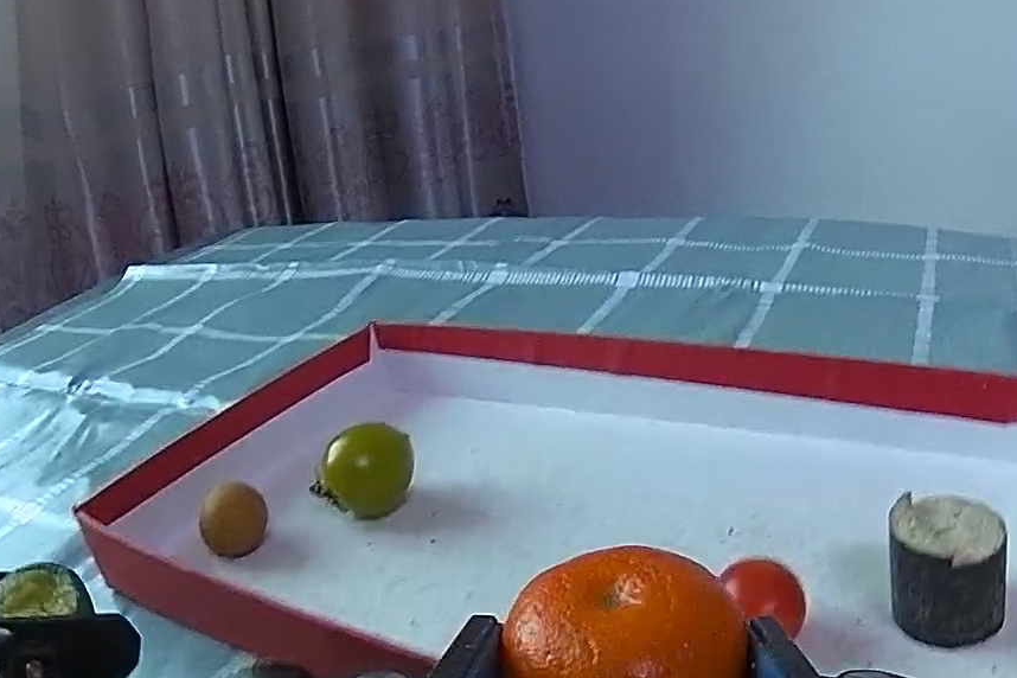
The physical width of the green tomato at (365, 472) comes out to 3.4 centimetres.
Judging by eye, the green tomato at (365, 472) is 31.1 centimetres from the camera.
From the lens, the orange at (621, 648) is about 12.3 centimetres away.
